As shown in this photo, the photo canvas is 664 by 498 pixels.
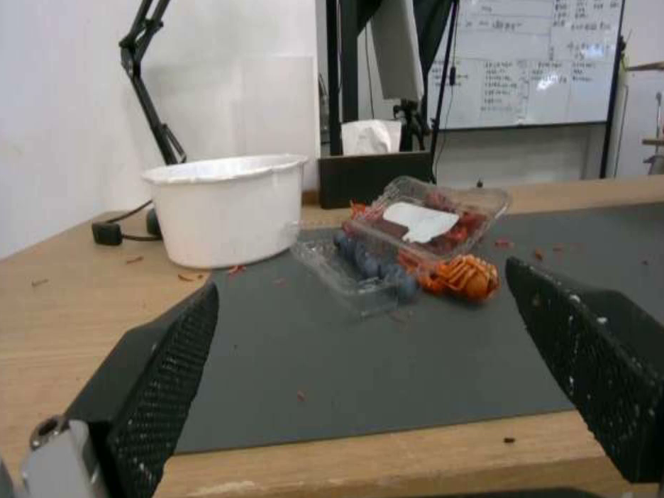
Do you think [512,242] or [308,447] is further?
[512,242]

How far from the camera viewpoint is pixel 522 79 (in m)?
2.489

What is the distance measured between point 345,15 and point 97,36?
55.3cm

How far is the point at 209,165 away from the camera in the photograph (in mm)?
584

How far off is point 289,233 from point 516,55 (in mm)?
2598

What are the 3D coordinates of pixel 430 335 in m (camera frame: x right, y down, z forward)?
(0.081, 0.054, 0.286)

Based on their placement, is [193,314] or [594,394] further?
[193,314]

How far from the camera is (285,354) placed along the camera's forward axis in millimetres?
275

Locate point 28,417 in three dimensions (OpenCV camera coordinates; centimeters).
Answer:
(-20.6, 8.6, 23.1)

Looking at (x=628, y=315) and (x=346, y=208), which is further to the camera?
(x=346, y=208)

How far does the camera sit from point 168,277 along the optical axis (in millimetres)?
428

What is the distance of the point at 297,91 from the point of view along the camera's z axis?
71.5 cm

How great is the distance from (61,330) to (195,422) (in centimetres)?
21.2

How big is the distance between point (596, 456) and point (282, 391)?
0.183m

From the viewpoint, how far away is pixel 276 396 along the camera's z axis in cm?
23.3

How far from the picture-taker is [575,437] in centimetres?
19.1

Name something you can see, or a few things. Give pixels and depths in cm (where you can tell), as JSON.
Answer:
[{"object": "white bowl", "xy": [228, 206], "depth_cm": 40.9}, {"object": "clear plastic box", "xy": [409, 235]}]

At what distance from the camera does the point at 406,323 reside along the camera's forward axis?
0.306m
